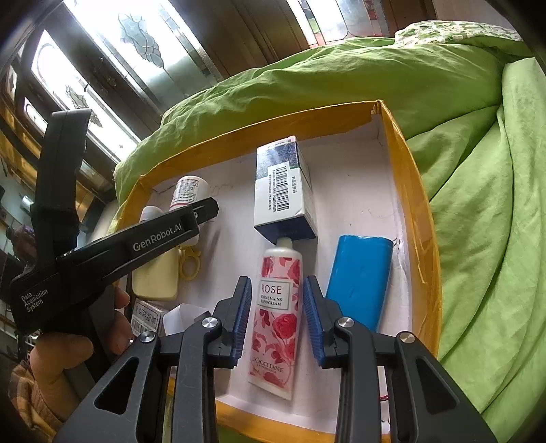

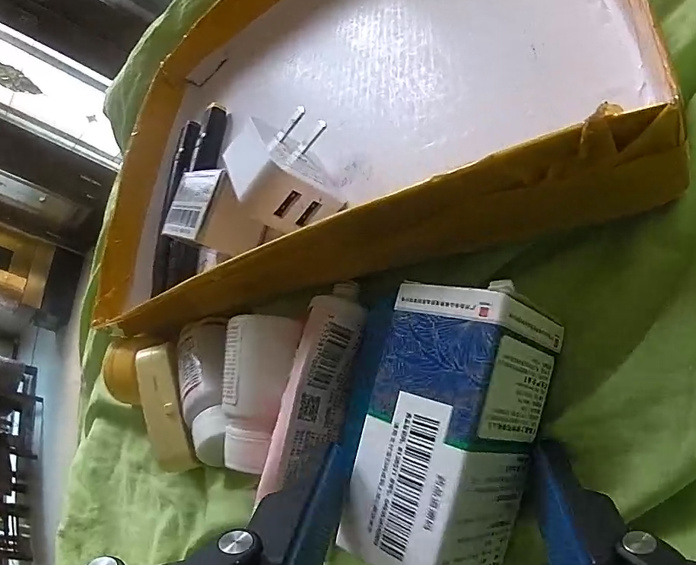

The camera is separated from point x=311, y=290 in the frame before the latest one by 10.6 cm.
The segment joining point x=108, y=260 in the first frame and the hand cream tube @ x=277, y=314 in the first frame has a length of 9.4 cm.
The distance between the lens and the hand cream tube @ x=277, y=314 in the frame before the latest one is 11.6 cm.
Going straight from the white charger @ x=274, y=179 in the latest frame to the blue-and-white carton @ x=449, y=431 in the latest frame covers 10.8 cm.
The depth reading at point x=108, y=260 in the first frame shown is 6.9 cm.
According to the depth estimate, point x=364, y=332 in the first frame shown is 7.0 cm from the camera.
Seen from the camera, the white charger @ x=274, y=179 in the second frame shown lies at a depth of 16.2 cm.
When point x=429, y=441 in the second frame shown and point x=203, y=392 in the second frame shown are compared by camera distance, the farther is point x=203, y=392 in the second frame shown.
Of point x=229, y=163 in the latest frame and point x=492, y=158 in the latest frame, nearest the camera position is point x=492, y=158 in the latest frame.
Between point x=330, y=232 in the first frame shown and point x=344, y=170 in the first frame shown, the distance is 5.3 cm.
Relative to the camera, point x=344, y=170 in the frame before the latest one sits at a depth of 15.5 cm.
